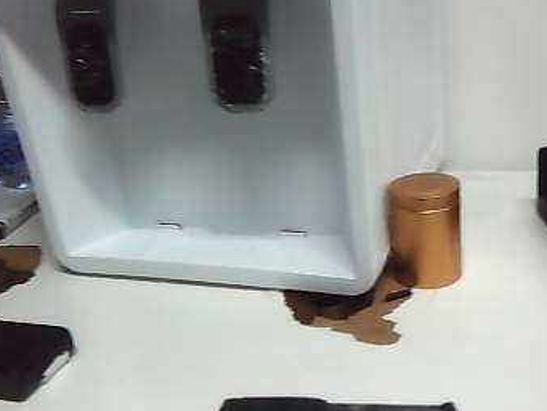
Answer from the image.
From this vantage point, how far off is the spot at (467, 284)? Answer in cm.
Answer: 46.7 cm.
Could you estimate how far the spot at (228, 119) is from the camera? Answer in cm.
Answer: 49.0 cm.
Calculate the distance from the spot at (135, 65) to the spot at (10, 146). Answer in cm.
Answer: 30.5 cm.
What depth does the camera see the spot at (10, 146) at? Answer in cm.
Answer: 74.7 cm.
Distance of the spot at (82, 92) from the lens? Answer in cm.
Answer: 47.6 cm.
